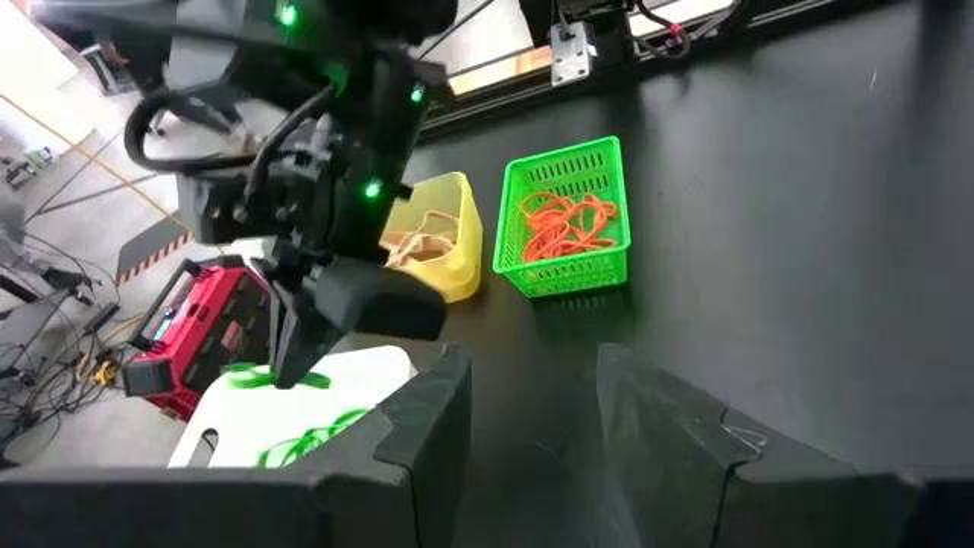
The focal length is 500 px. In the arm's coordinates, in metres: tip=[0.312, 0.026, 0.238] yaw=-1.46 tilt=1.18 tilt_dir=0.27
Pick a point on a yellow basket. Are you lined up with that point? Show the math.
Yellow basket: at (443, 229)
Where the gripper would land if lowered straight down: below the picture
Offset right in the picture ~ -0.148 m
Offset up in the picture ~ 0.360 m
Picture right, in the arm's axes = (cos(yaw), sin(yaw)) = (cos(-1.46), sin(-1.46)) = (0.111, -0.994)
Picture up, in the arm's axes = (-sin(yaw), cos(yaw)) = (0.994, 0.111)
Move = offset right * picture right + offset up * picture up = -0.148 * (0.111, -0.994) + 0.360 * (0.994, 0.111) = (0.341, 0.187) m
Goal = tip + move = (0.312, 0.026) + (0.341, 0.187) = (0.653, 0.213) m
Length of the move = sqrt(0.341**2 + 0.187**2) = 0.389 m
Lined up (within 0.02 m)? 0.389 >= 0.02, so no
